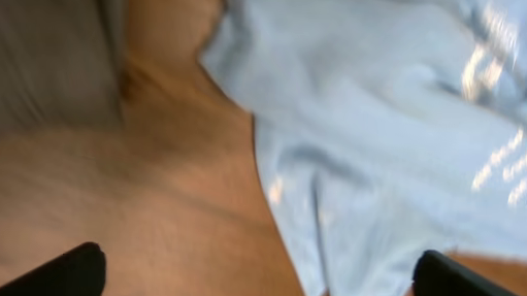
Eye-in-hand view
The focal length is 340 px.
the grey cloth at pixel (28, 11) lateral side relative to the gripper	left
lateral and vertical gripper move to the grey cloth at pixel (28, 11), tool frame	left: 0.092 m; up: 0.061 m
